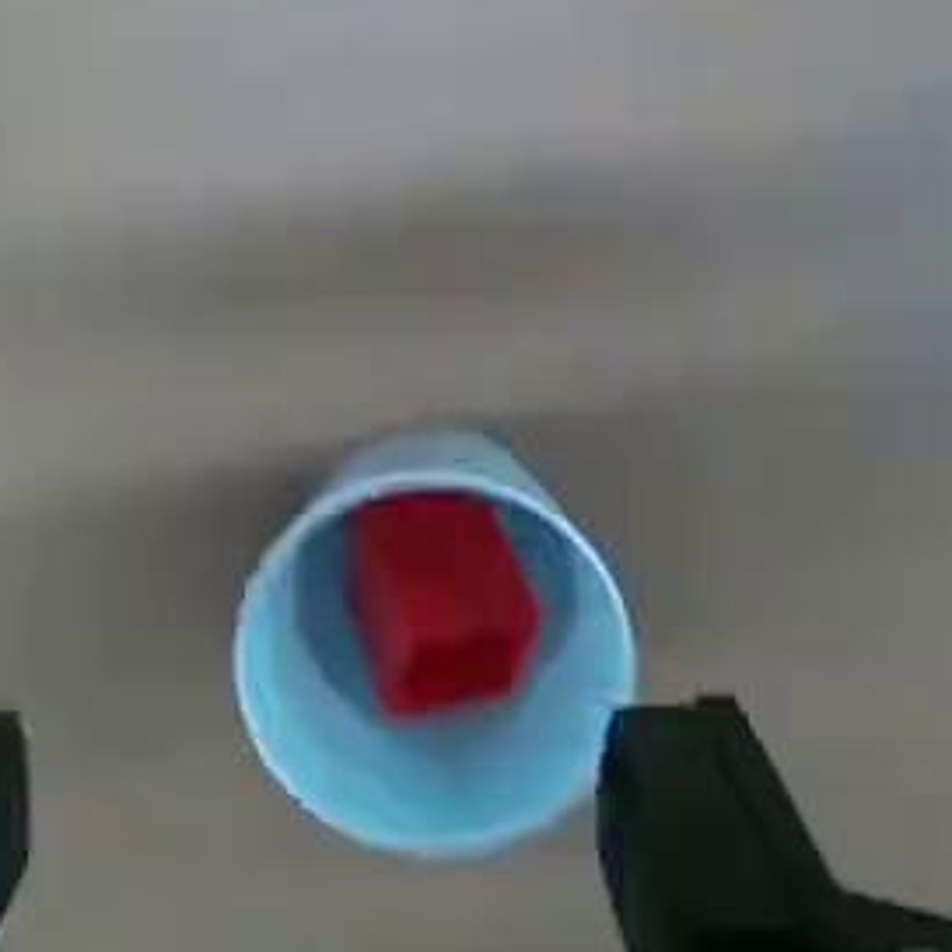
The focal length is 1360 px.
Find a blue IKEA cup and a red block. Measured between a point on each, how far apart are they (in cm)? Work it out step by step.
Blue IKEA cup: at (463, 782), depth ≈ 28.6 cm
Red block: at (442, 589), depth ≈ 29.1 cm
Offset in the image plane ≈ 4.0 cm
Depth offset = 29.1 − 28.6 = 0.5 cm
Total distance = √(offset in the image plane² + depth offset²) = √(4.0² + 0.5²) = 4.0 cm
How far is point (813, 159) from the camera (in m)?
0.327
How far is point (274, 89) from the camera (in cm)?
32.5
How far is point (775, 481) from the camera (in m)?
0.338
